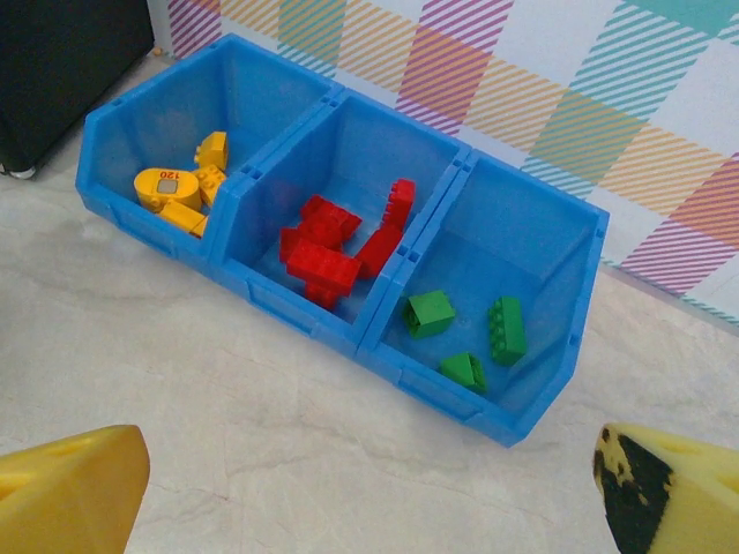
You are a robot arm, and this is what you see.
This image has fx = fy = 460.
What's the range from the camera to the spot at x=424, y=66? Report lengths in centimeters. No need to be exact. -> 52
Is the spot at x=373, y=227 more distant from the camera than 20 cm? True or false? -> true
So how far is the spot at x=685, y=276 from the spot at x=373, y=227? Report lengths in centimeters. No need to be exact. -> 40
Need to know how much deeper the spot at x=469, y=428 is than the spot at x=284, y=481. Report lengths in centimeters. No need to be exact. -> 5
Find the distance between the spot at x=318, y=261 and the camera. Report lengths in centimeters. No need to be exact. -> 42
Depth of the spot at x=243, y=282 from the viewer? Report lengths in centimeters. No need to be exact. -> 40
